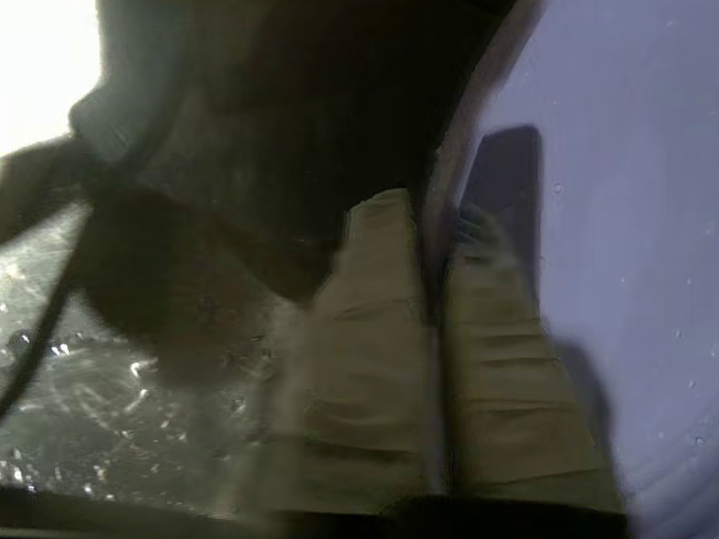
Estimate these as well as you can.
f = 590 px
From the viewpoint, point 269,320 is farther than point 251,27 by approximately 3.8 centimeters.
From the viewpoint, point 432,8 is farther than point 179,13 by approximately 3.5 centimeters.
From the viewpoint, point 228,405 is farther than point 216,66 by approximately 4.0 centimeters.
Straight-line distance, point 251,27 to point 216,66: 1.4 centimeters.
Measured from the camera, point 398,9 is 17.6 centimeters away.
